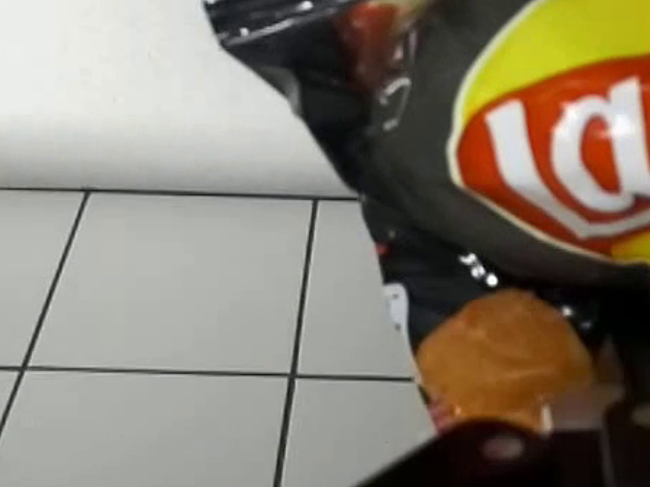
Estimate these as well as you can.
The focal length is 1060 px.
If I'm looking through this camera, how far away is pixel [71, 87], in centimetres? approx. 90.0 cm
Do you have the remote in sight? no
